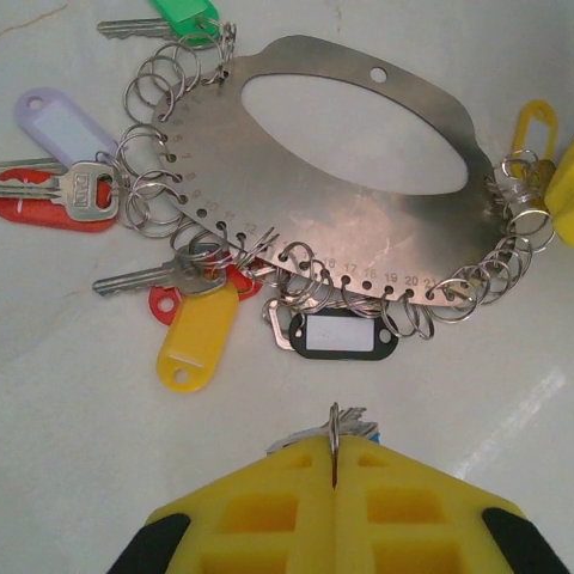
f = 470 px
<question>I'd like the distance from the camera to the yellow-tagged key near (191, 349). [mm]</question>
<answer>Estimated at 182 millimetres.</answer>
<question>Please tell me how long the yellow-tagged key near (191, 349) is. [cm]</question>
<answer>Roughly 4.1 centimetres at its longest.</answer>
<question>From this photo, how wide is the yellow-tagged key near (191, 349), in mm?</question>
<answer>Looks like 22 millimetres.</answer>
